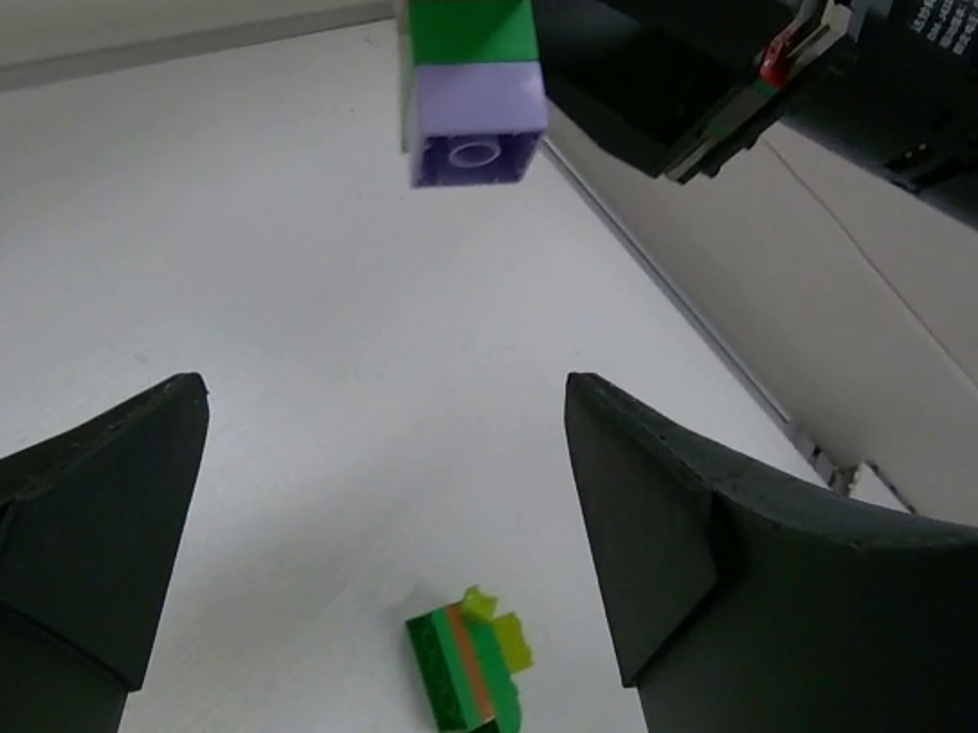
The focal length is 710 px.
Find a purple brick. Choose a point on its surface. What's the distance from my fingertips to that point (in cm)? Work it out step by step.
Where the fingertips would meet: pixel (380, 387), depth ~ 14.9 cm
Purple brick: pixel (478, 119), depth ~ 17.3 cm
Forward = object depth - fingertip depth = 17.3 - 14.9 = 2.4 cm
Right of the fingertips ~ 2.3 cm
Down from the fingertips ~ -6.3 cm
Total distance = sqrt(forward**2 + right**2 + down**2) = sqrt(2.4**2 + 2.3**2 + (-6.3)**2) = 7.1 cm
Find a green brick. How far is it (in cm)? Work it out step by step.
Position in the image: (472, 29)
Edges: (411, 32), (534, 28)
Span in pixels = sqrt((534 - 411)**2 + (32 - 28)**2) = 123 px
Real span ~ 3.1 cm
Distance = focal length * real span / span in pixels = 710 * 3.1 / 123 = 17.9 cm
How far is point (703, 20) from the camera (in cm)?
17.8
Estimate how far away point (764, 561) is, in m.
0.065
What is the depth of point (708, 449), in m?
0.098
